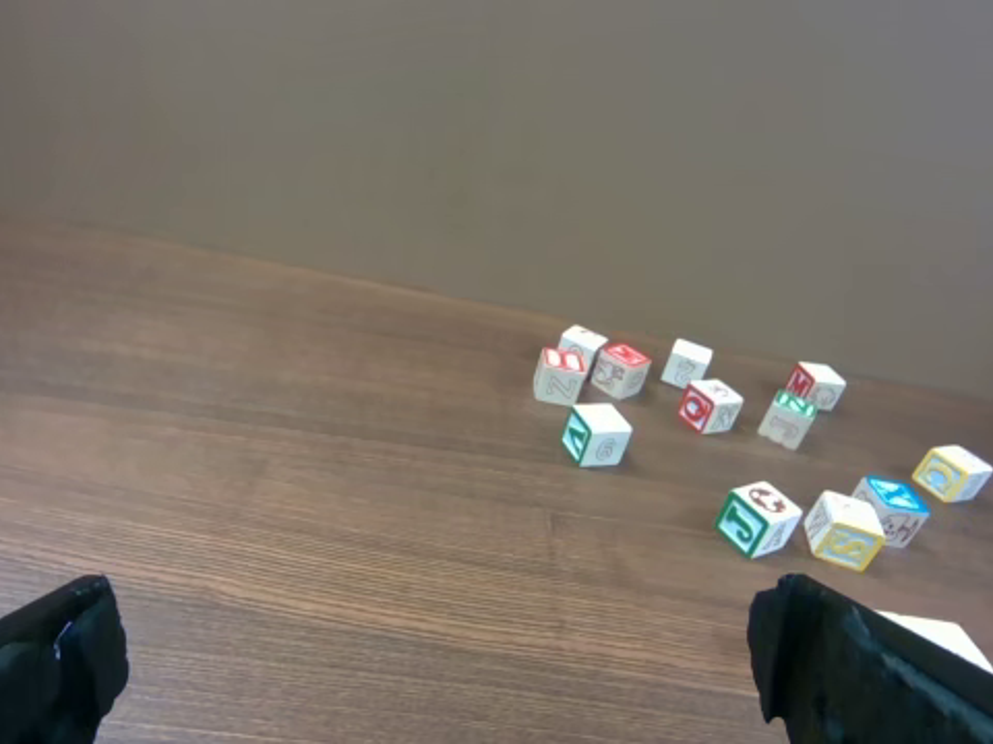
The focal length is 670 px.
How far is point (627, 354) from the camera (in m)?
0.517
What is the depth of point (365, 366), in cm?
47.4
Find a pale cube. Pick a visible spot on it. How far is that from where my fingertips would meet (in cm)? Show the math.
Where the fingertips would meet: at (443, 610), depth ≈ 9.5 cm
Pale cube: at (954, 472), depth ≈ 47.3 cm
Ahead = object depth - fingertip depth = 47.3 - 9.5 = 37.8 cm
Right of the fingertips ≈ 35.9 cm
Down from the fingertips ≈ 3.7 cm
Distance = sqrt(ahead^2 + right^2 + down^2) = sqrt(37.8^2 + 35.9^2 + 3.7^2) = 52.3 cm
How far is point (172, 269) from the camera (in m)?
0.549
